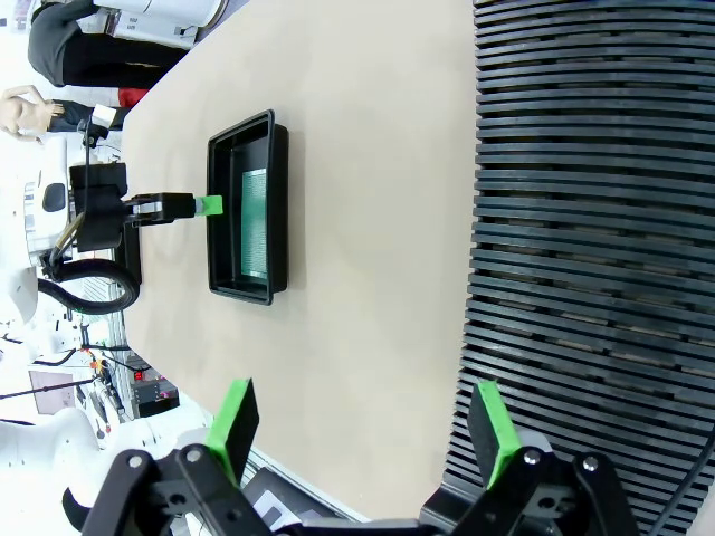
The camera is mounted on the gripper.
Question: From this vantage point, how far off is point (122, 183)?
Answer: 358 mm

Question: Could you figure out which of point (272, 68) and point (130, 336) is farther away?
Answer: Point (130, 336)

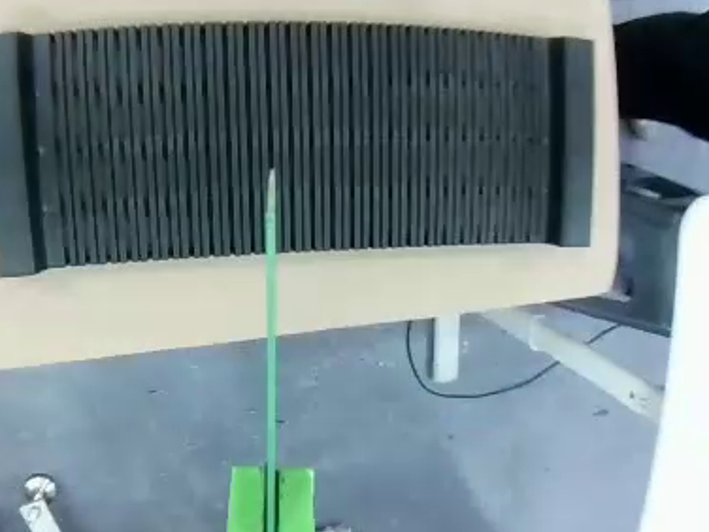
Question: From this vantage point, how far off is point (381, 127)?
Answer: 524 mm

Question: Could you figure out which of point (372, 338) and point (498, 285) is farther away?
Answer: Point (372, 338)

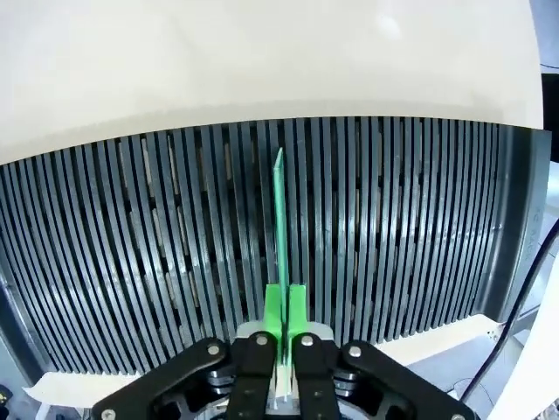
Question: From this vantage point, how far off is point (376, 105)?
Answer: 196 mm

Question: Could you figure out which of point (61, 395) and point (179, 111) is farther away?
Answer: Point (61, 395)

